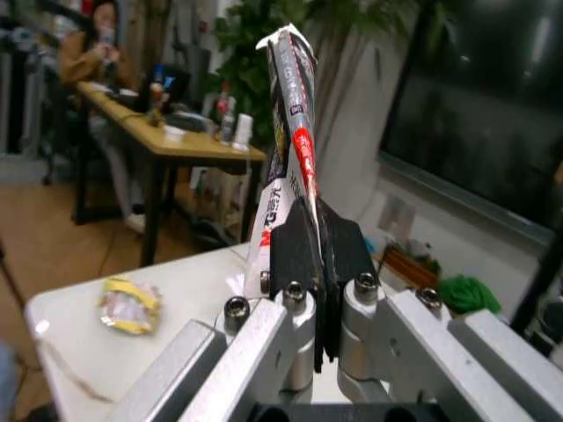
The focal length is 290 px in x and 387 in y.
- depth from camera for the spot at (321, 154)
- 2.71 m.
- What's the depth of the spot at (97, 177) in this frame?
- 2.46 m.
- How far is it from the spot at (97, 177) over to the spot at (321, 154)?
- 2.01 m.
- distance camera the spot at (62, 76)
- 1.88 m.
